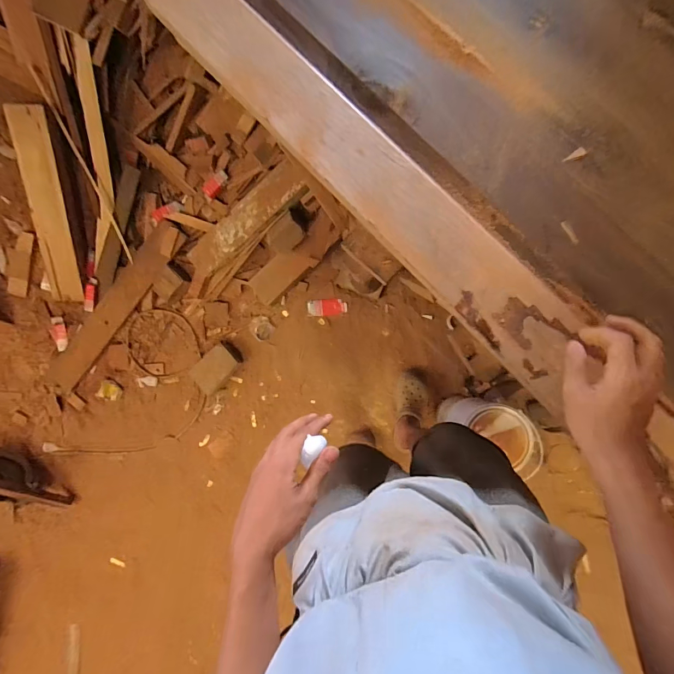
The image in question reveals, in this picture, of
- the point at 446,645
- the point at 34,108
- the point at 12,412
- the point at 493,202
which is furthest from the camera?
the point at 12,412

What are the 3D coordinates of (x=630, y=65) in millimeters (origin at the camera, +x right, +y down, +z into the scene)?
(417, -385, 546)

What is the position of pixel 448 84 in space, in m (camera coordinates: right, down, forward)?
(0.162, -0.368, 0.562)

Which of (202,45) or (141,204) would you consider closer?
(202,45)

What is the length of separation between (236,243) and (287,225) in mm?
200

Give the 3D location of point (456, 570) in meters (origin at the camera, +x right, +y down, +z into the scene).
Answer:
(0.097, 0.191, 0.314)

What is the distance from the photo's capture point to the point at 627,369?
363 mm

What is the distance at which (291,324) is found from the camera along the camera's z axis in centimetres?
146.5

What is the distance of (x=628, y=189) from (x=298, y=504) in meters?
0.59

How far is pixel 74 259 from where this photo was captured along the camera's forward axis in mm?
1469

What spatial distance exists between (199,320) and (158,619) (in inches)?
48.66

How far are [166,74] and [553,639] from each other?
5.448 ft

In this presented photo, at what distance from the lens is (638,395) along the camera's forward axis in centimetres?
35.6

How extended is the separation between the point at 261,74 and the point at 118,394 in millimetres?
1356

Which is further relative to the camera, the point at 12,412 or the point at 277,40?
the point at 12,412

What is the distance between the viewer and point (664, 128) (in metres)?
0.53

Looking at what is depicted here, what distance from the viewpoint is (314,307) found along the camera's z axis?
1456 millimetres

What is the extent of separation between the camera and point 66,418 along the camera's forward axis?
156.7 cm

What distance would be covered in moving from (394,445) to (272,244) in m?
0.84

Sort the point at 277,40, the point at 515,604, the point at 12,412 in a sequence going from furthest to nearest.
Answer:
the point at 12,412
the point at 277,40
the point at 515,604

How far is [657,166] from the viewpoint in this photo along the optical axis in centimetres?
52.7

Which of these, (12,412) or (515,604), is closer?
(515,604)

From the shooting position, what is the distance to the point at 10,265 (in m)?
1.54
